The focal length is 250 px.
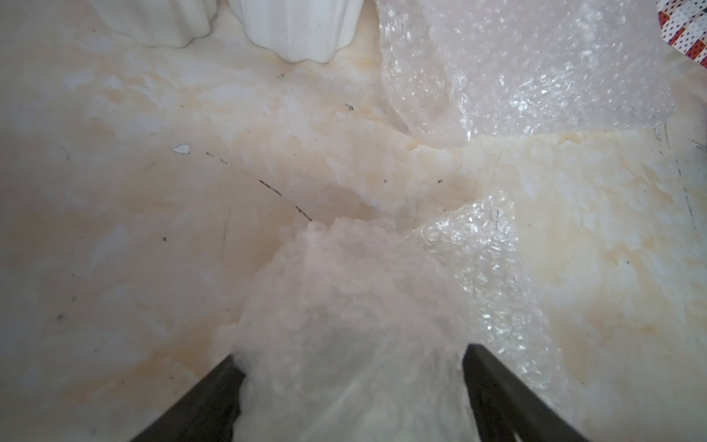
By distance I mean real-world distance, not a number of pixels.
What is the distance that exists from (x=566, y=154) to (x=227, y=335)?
281 millimetres

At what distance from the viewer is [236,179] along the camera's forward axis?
0.435ft

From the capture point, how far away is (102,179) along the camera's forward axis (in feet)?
0.380

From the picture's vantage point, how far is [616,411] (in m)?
0.169

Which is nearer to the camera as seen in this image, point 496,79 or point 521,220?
point 496,79

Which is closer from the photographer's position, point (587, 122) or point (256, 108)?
point (256, 108)

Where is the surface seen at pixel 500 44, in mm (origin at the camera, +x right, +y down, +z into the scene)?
(77, -87, 132)

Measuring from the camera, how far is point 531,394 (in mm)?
69

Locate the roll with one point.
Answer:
(344, 325)

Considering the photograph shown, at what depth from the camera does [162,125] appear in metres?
0.128

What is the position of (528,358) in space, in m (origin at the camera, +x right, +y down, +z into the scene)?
(0.110, 0.083, 0.158)

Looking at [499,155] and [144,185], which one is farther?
[499,155]

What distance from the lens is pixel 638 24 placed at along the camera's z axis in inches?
6.52

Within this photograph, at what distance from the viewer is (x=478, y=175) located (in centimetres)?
18.0

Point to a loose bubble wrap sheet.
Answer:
(535, 69)

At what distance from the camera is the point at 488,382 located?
78 mm

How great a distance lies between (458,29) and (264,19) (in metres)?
0.103

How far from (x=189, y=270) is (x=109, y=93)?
9.4 cm

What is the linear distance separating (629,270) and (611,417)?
0.350ft
